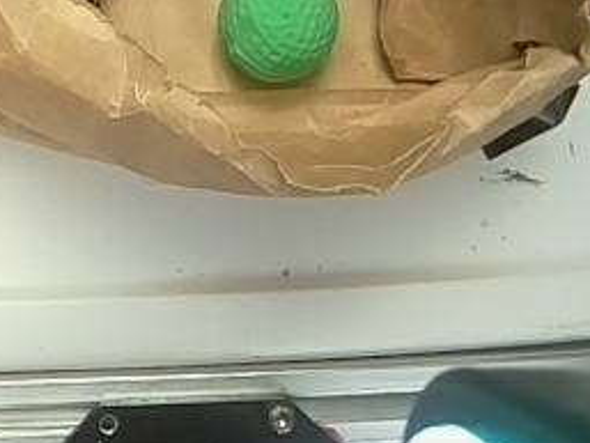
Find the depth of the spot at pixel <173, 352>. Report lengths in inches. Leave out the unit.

11.0

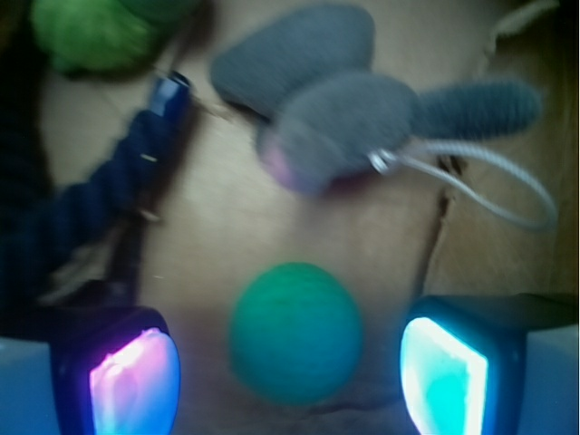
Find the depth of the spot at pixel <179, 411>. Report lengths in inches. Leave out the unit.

4.5

